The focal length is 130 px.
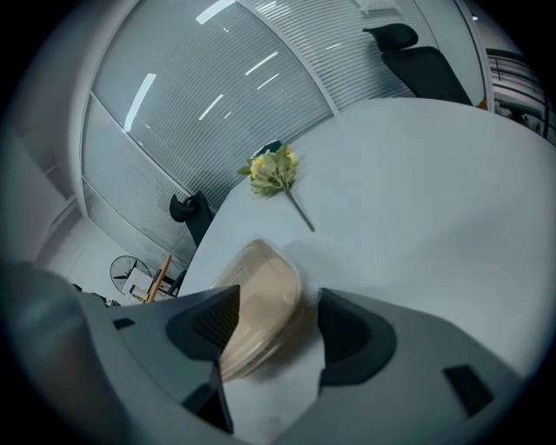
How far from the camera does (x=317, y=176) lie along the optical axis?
0.875ft

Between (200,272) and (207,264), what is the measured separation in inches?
1.42

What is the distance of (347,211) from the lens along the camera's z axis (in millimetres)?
163

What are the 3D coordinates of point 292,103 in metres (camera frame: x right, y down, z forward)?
(0.062, -0.617, 0.544)

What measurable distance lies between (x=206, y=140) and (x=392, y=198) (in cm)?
90.5

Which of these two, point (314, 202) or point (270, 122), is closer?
point (314, 202)

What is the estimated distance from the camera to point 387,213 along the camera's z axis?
124mm

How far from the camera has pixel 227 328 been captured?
70mm

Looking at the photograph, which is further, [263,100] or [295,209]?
[263,100]

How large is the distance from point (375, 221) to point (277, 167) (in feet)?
0.743

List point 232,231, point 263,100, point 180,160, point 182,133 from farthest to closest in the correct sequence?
point 180,160, point 182,133, point 263,100, point 232,231

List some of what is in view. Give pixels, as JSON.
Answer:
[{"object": "container", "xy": [256, 299]}]

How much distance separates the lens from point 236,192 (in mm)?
667

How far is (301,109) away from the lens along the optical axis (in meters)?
0.561

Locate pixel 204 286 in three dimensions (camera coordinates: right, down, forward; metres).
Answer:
(-0.180, 0.153, 0.268)

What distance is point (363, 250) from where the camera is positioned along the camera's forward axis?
0.119 metres

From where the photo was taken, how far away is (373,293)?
89 mm

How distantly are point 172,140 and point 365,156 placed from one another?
1.024 m
